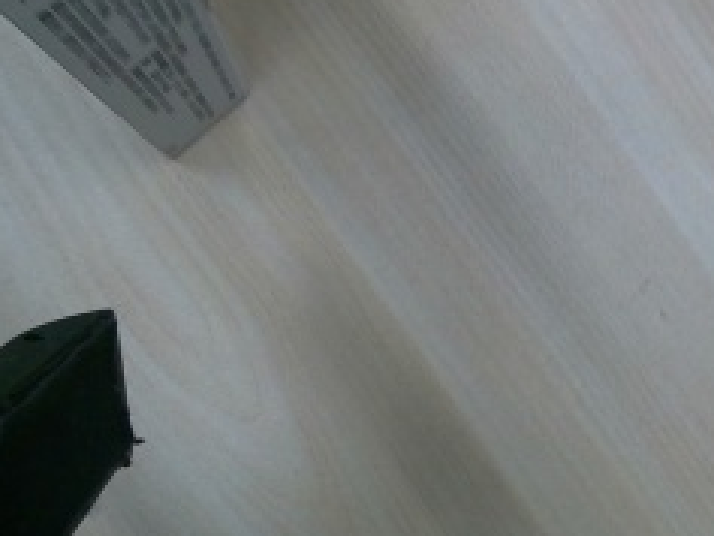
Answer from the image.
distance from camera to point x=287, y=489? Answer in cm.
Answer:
approx. 17.7 cm
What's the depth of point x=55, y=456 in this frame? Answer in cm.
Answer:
approx. 7.4 cm
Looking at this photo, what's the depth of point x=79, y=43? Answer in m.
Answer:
approx. 0.108 m
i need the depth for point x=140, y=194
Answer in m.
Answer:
approx. 0.181 m
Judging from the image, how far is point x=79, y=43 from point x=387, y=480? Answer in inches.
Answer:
approx. 5.1 in
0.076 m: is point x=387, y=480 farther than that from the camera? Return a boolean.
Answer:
true
